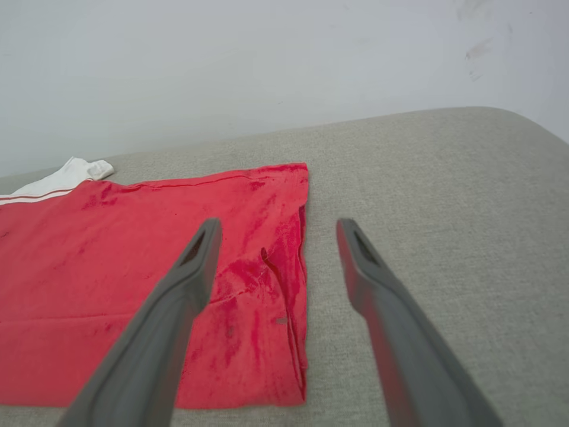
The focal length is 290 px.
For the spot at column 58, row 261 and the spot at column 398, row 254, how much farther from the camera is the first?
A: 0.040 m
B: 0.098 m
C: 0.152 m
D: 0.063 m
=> A: 0.040 m
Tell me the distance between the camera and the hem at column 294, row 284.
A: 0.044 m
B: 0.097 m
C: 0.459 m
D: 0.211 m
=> D: 0.211 m
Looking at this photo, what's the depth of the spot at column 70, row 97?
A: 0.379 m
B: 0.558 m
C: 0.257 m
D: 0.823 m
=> B: 0.558 m
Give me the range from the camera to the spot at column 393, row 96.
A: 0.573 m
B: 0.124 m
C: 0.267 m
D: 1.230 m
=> A: 0.573 m
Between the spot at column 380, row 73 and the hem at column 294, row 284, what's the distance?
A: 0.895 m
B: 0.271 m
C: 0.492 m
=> C: 0.492 m
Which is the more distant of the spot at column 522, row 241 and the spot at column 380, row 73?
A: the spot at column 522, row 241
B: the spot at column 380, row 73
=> B: the spot at column 380, row 73
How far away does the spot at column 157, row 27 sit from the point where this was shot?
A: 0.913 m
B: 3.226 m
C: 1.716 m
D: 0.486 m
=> D: 0.486 m
